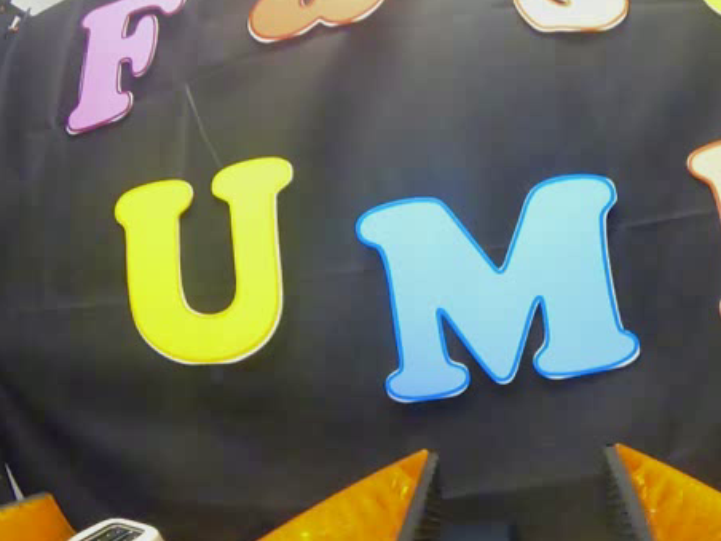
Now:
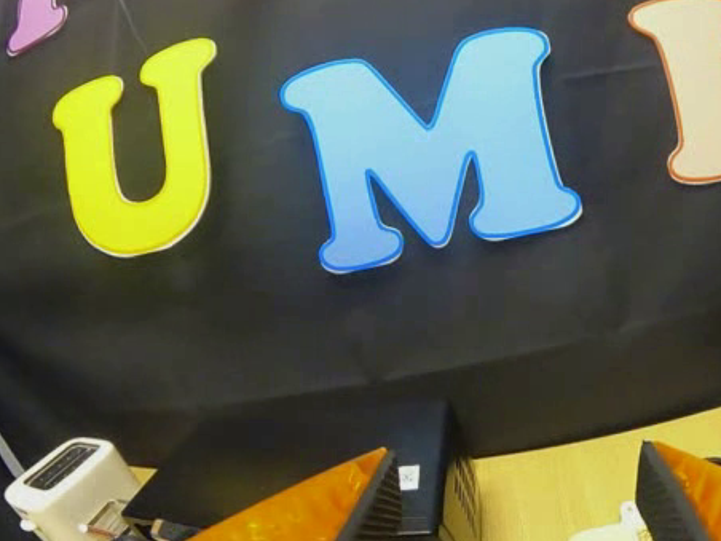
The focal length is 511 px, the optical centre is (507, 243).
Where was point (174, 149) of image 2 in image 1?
[245, 267]
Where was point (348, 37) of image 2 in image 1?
[422, 170]
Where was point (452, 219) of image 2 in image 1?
[517, 358]
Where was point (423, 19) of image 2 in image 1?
[495, 158]
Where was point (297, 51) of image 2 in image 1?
[372, 180]
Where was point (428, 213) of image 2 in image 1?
[495, 351]
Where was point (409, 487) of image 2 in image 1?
out of view
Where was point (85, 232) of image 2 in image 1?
[145, 333]
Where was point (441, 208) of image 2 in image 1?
[507, 348]
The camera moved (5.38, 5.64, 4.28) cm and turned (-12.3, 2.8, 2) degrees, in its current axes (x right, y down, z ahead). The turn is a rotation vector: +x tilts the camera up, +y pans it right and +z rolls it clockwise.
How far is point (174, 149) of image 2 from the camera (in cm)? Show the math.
In image 1: (245, 267)
Lens distortion: too large to triangulate
Depth ≈ 57.3 cm
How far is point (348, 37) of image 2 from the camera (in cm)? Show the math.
In image 1: (422, 170)
Lens distortion: too large to triangulate
Depth ≈ 58.0 cm
